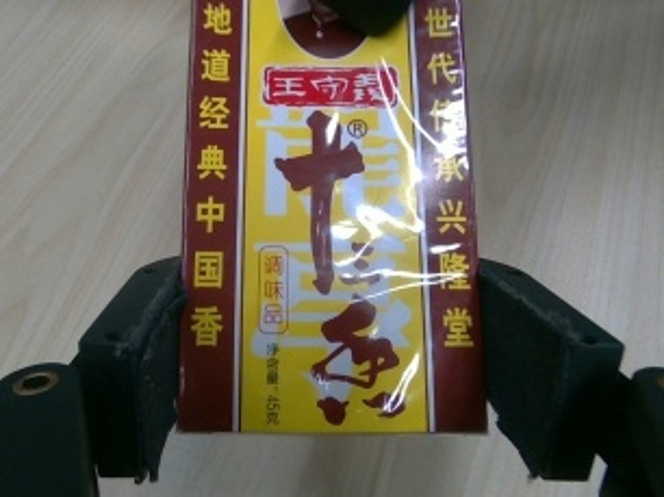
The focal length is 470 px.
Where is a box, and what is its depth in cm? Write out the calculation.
Location: (330, 330)
Edges: (185, 215), (474, 215)
Apparent size = 474 - 185 = 289 px
Real size: about 5.2 cm
Distance = focal length * real size / apparent size = 470 * 5.2 / 289 = 8.5 cm
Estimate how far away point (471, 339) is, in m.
0.080
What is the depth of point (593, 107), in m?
0.197
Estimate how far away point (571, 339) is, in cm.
6.3
